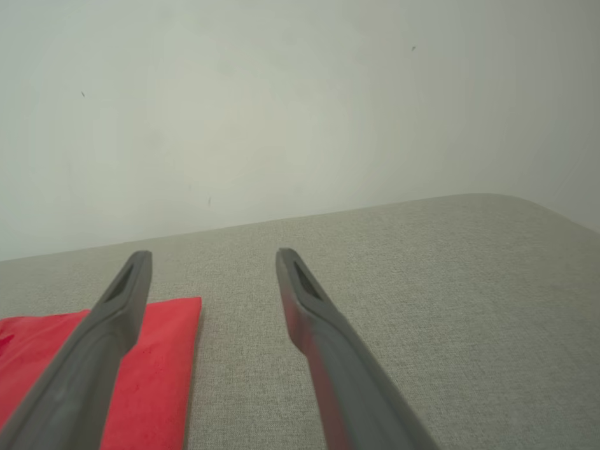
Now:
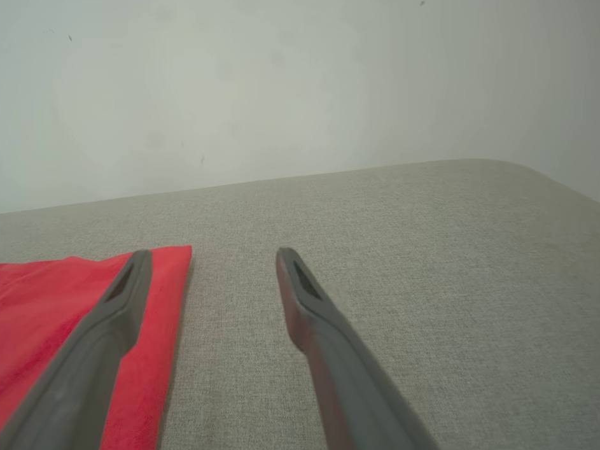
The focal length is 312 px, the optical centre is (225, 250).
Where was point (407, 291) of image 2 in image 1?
[415, 341]
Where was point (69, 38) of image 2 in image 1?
[82, 95]
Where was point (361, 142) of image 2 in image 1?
[362, 179]
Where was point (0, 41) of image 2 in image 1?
[17, 99]
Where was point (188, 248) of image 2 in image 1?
[197, 299]
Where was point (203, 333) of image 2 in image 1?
[215, 389]
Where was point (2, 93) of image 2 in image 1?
[19, 146]
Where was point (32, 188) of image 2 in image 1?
[46, 232]
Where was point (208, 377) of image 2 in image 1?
[221, 436]
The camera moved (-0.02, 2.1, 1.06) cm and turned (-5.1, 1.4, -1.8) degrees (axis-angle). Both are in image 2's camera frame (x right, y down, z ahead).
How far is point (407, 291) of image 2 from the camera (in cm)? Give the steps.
In image 1: (415, 341)
Lens distortion: small
Without the rotation = (415, 341) rotated by (5.1, -1.4, 1.8) degrees = (398, 316)
Disparity in y = 316 - 291 = 25 px
Pixels from centre = 316 - 250 = 66 px
Depth = (focal length * move down - pixels from centre * move ahead) / disparity = (312 * 2.1 - 66 * 1.06) / 25 = (655.2 - 69.96) / 25 = 585.24 / 25 = 23.4 cm
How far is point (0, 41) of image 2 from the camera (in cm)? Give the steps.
In image 1: (17, 99)
Lens distortion: too large to triangulate
Estimated depth ~ 54.8 cm
